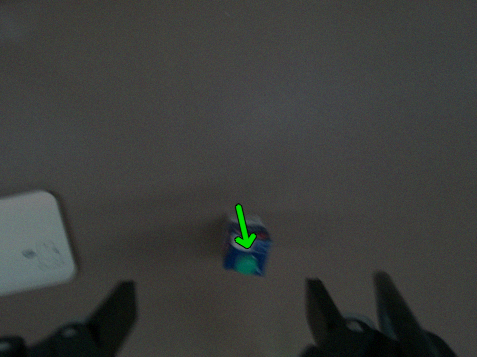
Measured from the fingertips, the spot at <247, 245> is 30.6 cm away.
